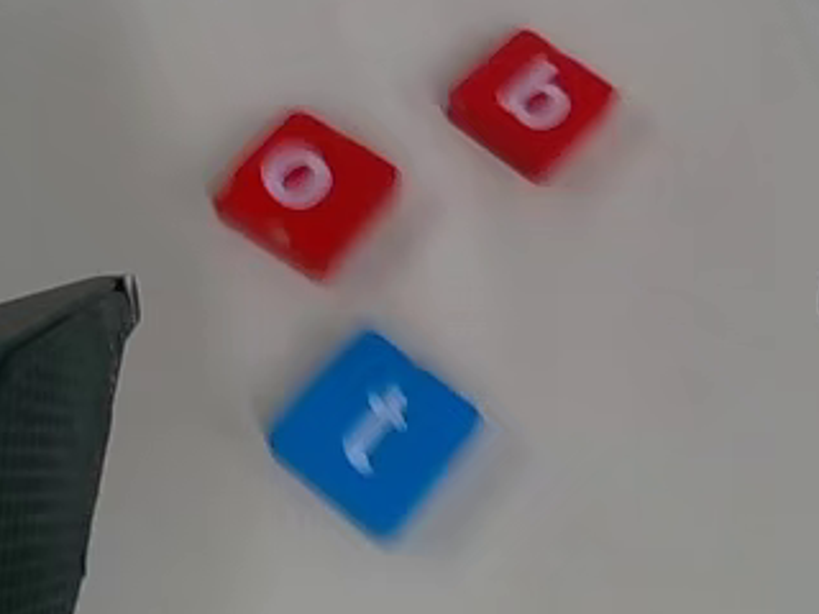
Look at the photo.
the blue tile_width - 32 mm.
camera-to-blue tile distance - 204 mm.
